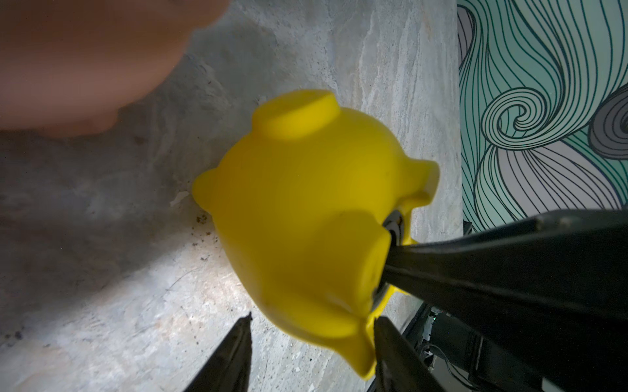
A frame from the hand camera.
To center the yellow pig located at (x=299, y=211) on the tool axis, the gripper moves 0.4 centimetres left and 4.7 centimetres up.
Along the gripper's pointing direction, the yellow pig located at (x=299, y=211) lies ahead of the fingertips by 0.9 centimetres.
